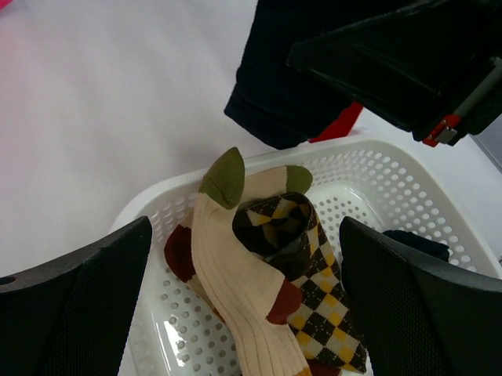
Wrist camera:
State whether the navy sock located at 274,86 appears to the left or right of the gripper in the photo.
right

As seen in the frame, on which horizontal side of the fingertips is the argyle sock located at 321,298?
right

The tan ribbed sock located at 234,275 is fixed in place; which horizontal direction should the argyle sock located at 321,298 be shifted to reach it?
left

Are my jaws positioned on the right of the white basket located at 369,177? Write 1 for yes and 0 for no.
0

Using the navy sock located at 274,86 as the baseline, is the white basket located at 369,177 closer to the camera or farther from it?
farther

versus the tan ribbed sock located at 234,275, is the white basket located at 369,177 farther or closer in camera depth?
farther

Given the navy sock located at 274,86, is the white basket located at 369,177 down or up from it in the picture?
down

